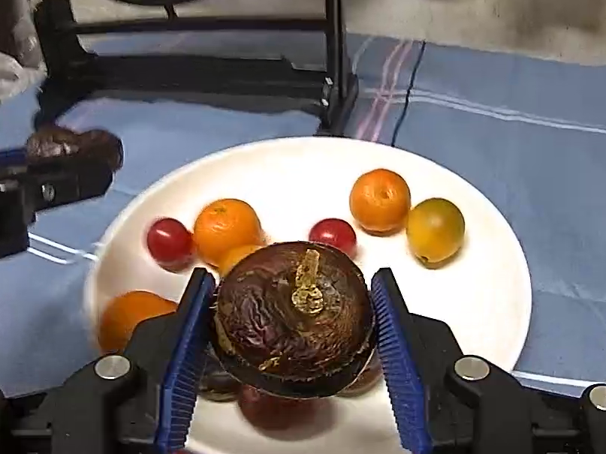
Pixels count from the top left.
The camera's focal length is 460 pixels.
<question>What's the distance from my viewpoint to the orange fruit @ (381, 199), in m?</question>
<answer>It's roughly 0.299 m from the lens.</answer>
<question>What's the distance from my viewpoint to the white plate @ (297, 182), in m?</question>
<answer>It's roughly 0.353 m from the lens.</answer>
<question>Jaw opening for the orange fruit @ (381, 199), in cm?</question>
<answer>I'd say 4.1 cm.</answer>
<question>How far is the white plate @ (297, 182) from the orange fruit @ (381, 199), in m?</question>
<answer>Roughly 0.077 m.</answer>
